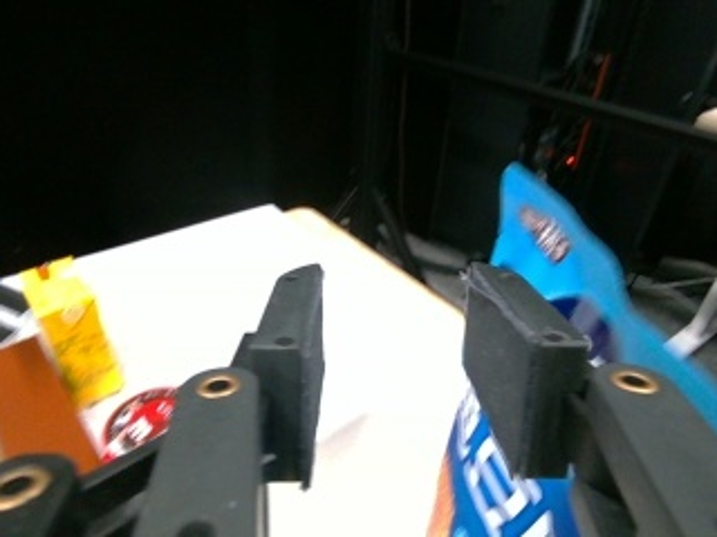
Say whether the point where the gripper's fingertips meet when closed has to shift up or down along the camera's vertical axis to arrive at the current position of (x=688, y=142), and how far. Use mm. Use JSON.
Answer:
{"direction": "up", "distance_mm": 235}

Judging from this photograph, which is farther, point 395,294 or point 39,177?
point 39,177

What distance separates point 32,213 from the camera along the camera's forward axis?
116.9cm

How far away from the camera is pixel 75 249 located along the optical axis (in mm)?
1281

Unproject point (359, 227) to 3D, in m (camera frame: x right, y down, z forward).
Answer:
(0.004, -0.150, 1.761)

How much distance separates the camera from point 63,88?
107.2 centimetres

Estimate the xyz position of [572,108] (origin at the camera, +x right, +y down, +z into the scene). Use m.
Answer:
(0.442, -0.331, 1.006)

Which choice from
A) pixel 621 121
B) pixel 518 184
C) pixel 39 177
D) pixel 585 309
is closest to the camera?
pixel 585 309

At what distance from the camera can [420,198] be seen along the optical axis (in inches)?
67.93

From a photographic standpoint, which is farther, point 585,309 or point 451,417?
point 451,417

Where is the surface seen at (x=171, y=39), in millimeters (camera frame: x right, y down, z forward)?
(-447, -550, 1153)

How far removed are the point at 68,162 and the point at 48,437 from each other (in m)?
1.036

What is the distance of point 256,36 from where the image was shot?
1.282 m

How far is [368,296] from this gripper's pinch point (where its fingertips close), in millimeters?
451

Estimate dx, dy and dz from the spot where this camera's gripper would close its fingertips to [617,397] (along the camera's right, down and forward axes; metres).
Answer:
(0.026, 0.010, -0.049)

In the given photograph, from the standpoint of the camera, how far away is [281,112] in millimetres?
1446

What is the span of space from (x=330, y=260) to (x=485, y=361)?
534 mm

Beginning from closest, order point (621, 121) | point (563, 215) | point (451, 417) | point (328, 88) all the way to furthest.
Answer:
1. point (563, 215)
2. point (451, 417)
3. point (621, 121)
4. point (328, 88)

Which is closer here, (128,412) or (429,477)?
(128,412)

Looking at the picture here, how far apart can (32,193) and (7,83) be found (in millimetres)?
254

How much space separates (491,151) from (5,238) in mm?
1406

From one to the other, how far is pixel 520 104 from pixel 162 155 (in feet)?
3.470

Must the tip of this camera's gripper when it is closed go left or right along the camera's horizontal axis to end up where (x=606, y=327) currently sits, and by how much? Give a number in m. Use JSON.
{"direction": "right", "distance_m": 0.075}

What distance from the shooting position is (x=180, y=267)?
59.0 cm

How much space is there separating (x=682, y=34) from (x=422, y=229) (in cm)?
93.9

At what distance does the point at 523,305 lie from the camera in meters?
0.085

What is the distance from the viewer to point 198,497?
0.049 m
